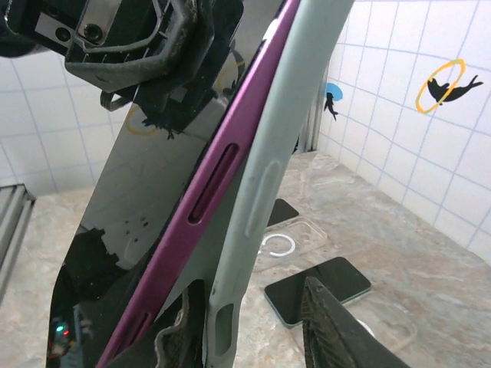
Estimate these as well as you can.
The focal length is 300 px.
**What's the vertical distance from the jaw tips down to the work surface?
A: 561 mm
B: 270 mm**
B

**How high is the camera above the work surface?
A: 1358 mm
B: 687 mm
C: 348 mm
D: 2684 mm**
C

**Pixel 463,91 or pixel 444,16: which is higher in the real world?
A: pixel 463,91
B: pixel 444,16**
B

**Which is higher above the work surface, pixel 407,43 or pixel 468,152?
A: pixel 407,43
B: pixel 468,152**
A

